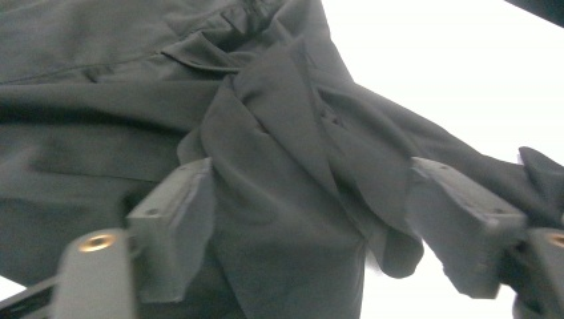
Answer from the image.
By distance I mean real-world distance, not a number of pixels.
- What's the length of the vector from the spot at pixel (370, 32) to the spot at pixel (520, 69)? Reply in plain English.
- Between the spot at pixel (370, 32) and the spot at pixel (520, 69), the distance is 15.8 cm.
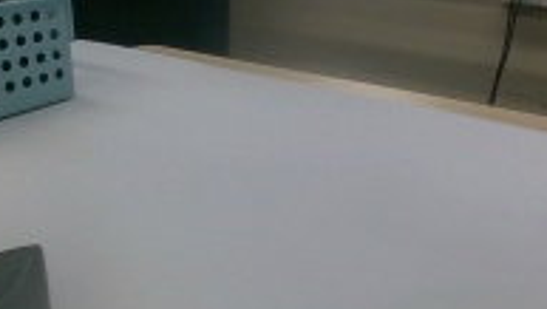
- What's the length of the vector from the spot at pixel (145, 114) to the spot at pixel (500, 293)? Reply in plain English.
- Between the spot at pixel (145, 114) and the spot at pixel (500, 293), the distance is 30.8 cm.
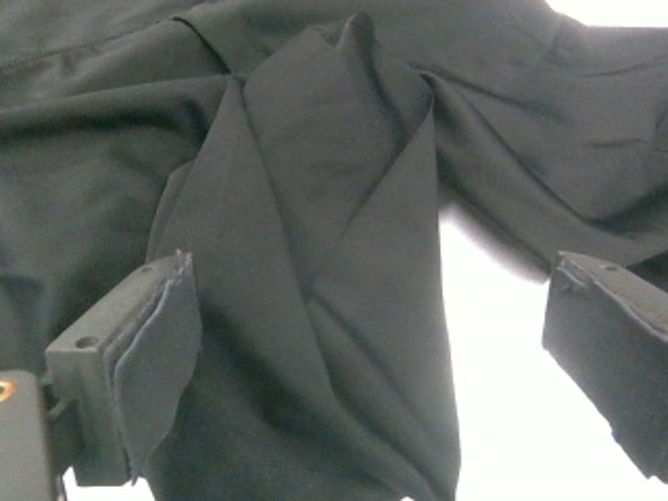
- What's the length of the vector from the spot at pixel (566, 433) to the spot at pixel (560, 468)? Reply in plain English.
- Between the spot at pixel (566, 433) and the spot at pixel (560, 468), the distance is 1.2 cm.
